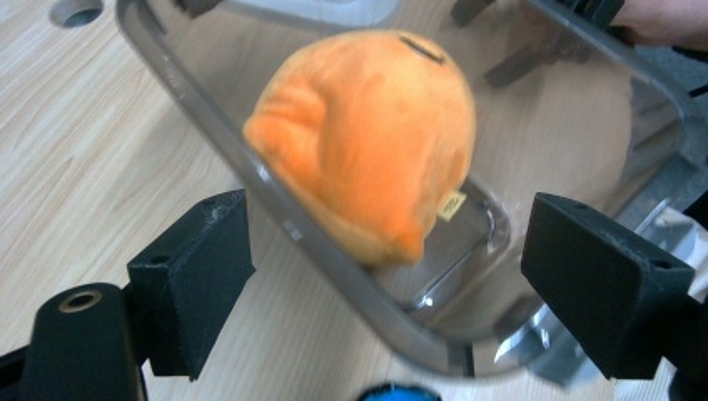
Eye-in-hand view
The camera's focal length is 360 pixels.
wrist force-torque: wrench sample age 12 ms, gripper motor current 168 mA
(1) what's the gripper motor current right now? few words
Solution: 168 mA
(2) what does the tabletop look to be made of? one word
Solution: Wood
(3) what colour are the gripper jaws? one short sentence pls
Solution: The gripper jaws are black.
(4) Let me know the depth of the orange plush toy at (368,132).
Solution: roughly 6.6 inches
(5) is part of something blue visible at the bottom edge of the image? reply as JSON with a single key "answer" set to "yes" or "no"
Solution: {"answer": "yes"}
